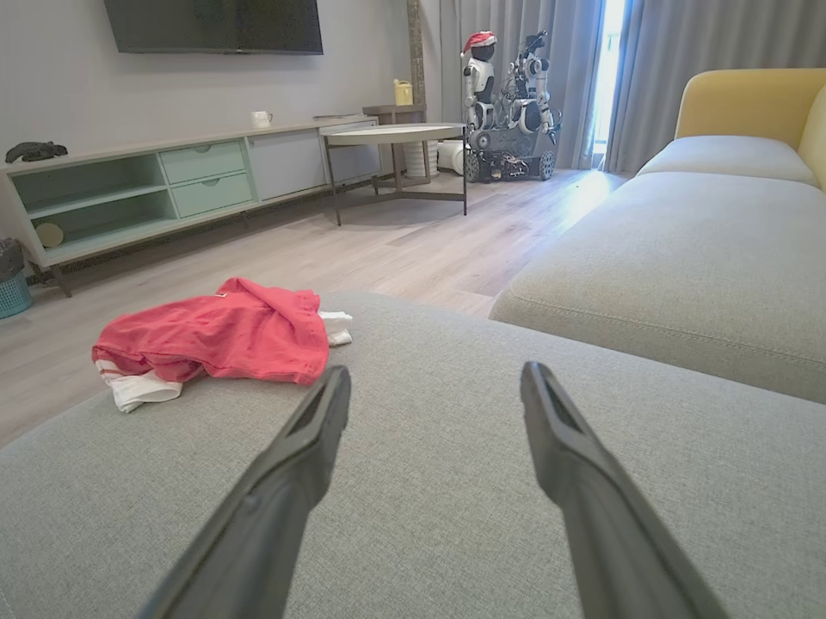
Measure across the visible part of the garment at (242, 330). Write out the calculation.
Physical size ≈ 22.4 cm
Edge pixels: (104, 329), (326, 332)
Size in the image = √((326 - 104)² + (332 - 329)²) = 222 px
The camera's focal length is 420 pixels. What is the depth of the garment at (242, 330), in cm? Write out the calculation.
Depth = focal length · physical size / size in the image = 420 · 22.4 / 222 = 42.4 cm
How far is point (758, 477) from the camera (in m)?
0.28
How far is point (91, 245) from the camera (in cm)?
169.9
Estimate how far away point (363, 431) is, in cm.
34.3
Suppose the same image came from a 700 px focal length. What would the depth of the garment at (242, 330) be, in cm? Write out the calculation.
Depth = focal length · physical size / size in the image = 700 · 22.4 / 222 = 70.6 cm
